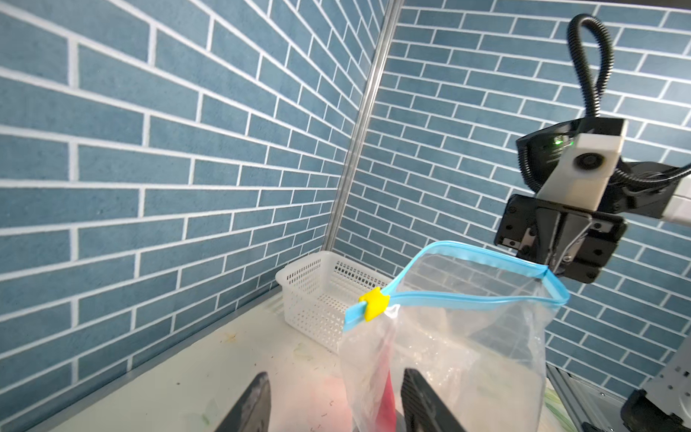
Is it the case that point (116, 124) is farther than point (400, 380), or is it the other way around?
point (116, 124)

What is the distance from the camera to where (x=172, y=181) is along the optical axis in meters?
0.330

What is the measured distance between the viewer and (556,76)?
0.683 m

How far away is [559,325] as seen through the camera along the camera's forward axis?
71.8 centimetres

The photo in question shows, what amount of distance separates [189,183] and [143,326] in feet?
0.693

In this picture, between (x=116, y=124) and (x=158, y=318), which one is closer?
(x=116, y=124)

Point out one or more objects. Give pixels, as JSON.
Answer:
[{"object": "zipper", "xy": [471, 298]}]

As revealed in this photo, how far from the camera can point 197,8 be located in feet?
0.992

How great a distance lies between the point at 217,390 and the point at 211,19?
47.0cm

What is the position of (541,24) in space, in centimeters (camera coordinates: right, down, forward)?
(48.7, -44.3, 68.6)

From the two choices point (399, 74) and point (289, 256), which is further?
point (399, 74)

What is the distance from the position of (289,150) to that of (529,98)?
646mm

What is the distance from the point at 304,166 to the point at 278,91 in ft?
0.629

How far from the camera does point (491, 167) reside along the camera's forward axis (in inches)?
29.44

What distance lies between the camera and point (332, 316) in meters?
0.459

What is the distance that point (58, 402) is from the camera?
27.3 centimetres

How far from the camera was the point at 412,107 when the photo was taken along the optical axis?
809 mm

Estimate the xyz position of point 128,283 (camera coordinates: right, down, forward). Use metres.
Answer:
(-0.286, 0.082, 0.312)
